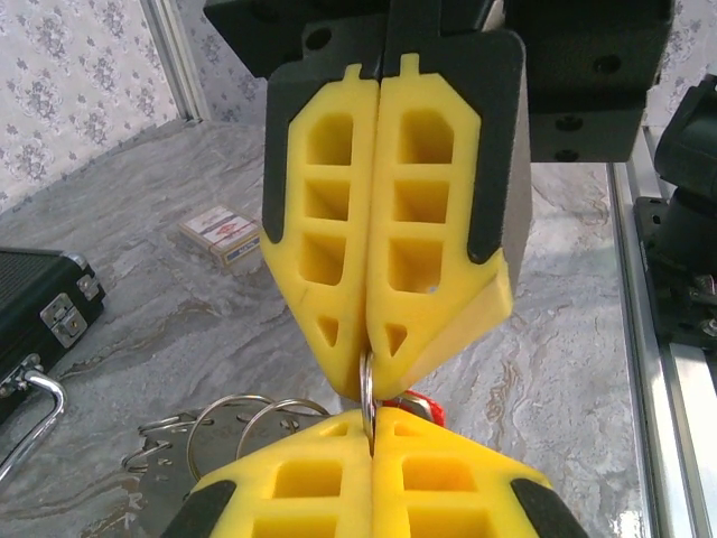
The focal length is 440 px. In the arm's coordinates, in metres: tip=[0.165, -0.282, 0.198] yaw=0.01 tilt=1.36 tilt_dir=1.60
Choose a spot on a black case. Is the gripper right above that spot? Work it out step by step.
Black case: pixel (50, 290)
Where the gripper would land: (370, 435)
Offset right in the image ≈ -0.258 m
Offset up in the image ≈ 0.206 m
Image right, in the arm's axes = (cos(yaw), sin(yaw)) = (cos(0.01), sin(0.01)) = (1.000, 0.010)
Image up, in the arm's axes = (-sin(yaw), cos(yaw)) = (-0.010, 1.000)
Move = offset right × image right + offset up × image up = -0.258 × (1.000, 0.010) + 0.206 × (-0.010, 1.000) = (-0.260, 0.203) m
Goal = tip + move = (0.165, -0.282) + (-0.260, 0.203) = (-0.095, -0.079) m
Distance to move = √((-0.260)² + 0.203²) = 0.330 m
Lined up (within 0.02 m)? 0.330 ≥ 0.02, so no
